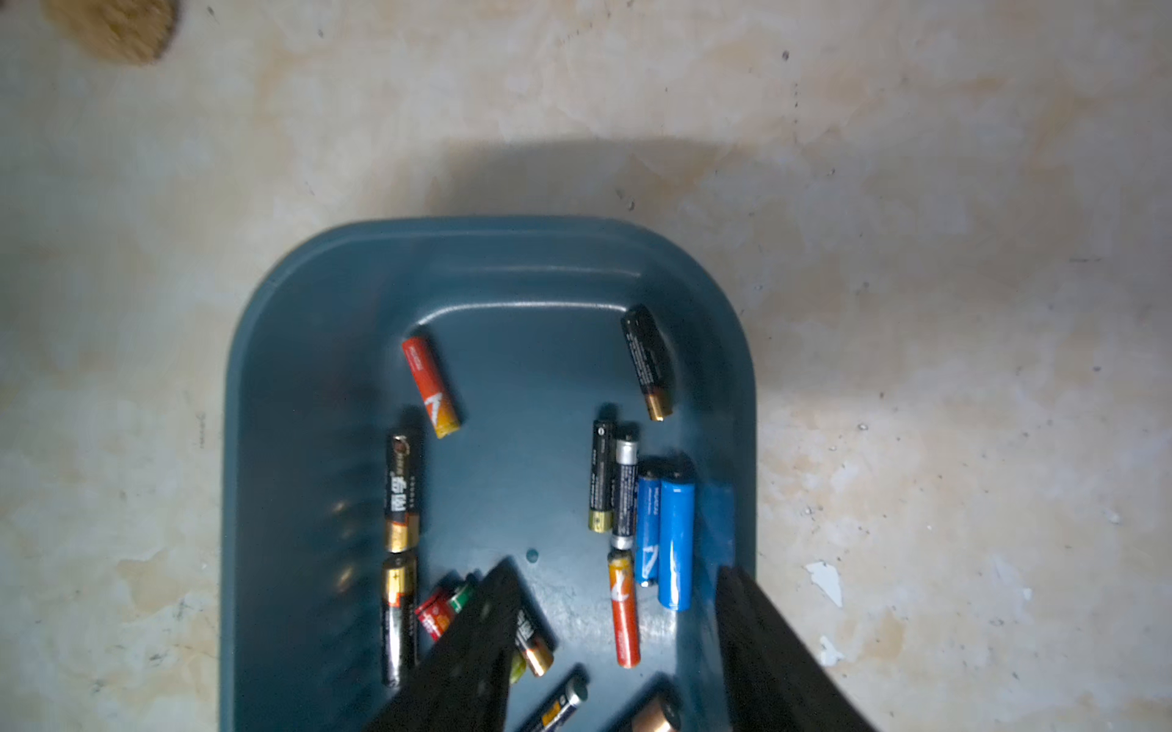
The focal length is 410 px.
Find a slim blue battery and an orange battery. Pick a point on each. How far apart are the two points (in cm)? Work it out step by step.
Slim blue battery: at (677, 486), depth ≈ 16.5 cm
Orange battery: at (437, 400), depth ≈ 17.6 cm
Offset in the image plane ≈ 10.5 cm
Depth offset = 17.6 - 16.5 = 1.1 cm
Total distance = sqrt(offset in the image plane^2 + depth offset^2) = sqrt(10.5^2 + 1.1^2) = 10.6 cm
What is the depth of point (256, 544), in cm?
12.8
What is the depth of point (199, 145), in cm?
20.2
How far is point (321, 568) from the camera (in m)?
0.155
